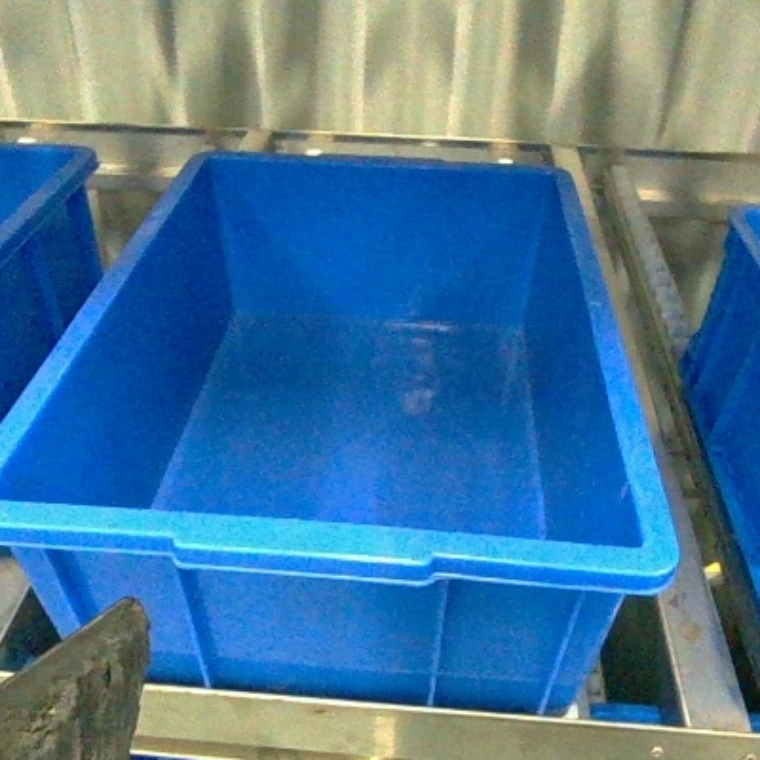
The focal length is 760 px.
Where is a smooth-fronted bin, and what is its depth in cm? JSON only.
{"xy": [335, 426], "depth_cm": 67.6}
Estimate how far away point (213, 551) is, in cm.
33.1
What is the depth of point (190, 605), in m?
0.396
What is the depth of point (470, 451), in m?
0.653
